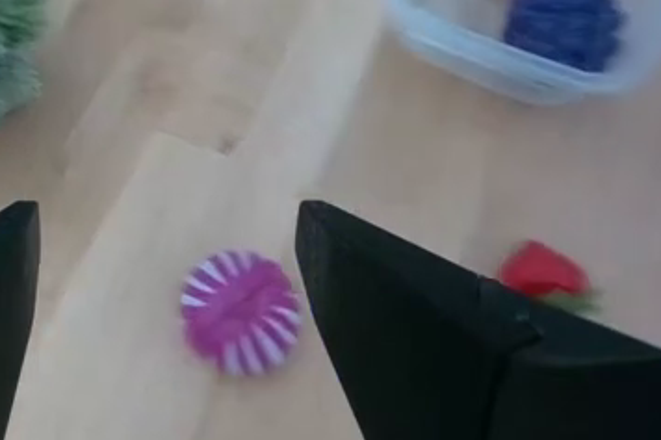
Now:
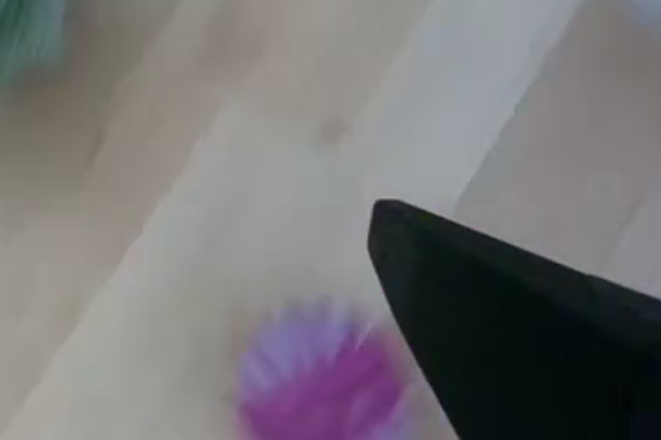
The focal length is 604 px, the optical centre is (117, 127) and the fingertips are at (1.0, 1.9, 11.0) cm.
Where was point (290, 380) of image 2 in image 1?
[213, 296]
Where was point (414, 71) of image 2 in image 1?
[280, 98]
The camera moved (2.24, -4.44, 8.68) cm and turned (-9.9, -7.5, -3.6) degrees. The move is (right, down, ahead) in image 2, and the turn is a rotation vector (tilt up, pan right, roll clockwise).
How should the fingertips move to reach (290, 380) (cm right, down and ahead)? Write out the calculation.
In image 1: (213, 296)
Lens distortion: small
Corrected for the turn = (213, 296) rotated by (9.9, 7.5, 3.6) degrees = (284, 199)
Shift in y = 199 - 380 = -181 px
Pixels from centre = 199 - 127 = 72 px
Depth = (focal length · move down - pixels from centre · move ahead) / shift = (604 · (-4.44) - 72 · 8.68) / (-181) = (-2681.76 - 624.96) / (-181) = -3306.72 / (-181) = 18.3 cm
Right of the camera = (x - centre x) · depth / focal length = (290 - 117) · 18.3 / 604 = 5.2 cm
Down from the camera = (y - centre y) · depth / focal length = (380 - 127) · 18.3 / 604 = 7.7 cm
From the fingertips = (right, down, depth) - fingertips = (5.2, 7.7, 18.3) - (1.0, 1.9, 11.0) = (4.2, 5.8, 7.3) cm
Between the fingers? no
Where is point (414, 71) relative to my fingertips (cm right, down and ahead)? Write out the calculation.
In image 1: (280, 98)
Lens distortion: small
Corrected for the turn = (280, 98) rotated by (9.9, 7.5, 3.6) degrees = (379, 1)
Shift in y = 1 - 71 = -70 px
Pixels from centre = 1 - 127 = -126 px
Depth = (focal length · move down - pixels from centre · move ahead) / shift = (604 · (-4.44) - (-126) · 8.68) / (-70) = (-2681.76 - (-1093.68)) / (-70) = -1588.08 / (-70) = 22.7 cm
Right of the camera = (x - centre x) · depth / focal length = (414 - 117) · 22.7 / 604 = 11.2 cm
Down from the camera = (y - centre y) · depth / focal length = (71 - 127) · 22.7 / 604 = -2.1 cm
From the fingertips = (right, down, depth) - fingertips = (11.2, -2.1, 22.7) - (1.0, 1.9, 11.0) = (10.2, -4.0, 11.7) cm
Between the fingers? no
